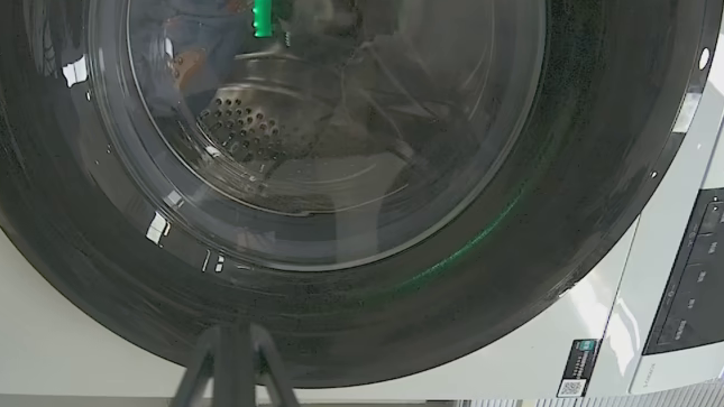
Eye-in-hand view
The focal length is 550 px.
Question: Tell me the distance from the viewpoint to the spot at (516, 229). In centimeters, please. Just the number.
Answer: 38.9

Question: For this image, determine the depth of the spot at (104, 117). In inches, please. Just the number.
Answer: 14.4

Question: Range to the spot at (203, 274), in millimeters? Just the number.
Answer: 397

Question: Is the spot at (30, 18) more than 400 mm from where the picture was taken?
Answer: No.

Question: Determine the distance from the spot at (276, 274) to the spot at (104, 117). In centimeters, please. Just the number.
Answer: 17.0

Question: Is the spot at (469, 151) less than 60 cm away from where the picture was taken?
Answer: Yes.

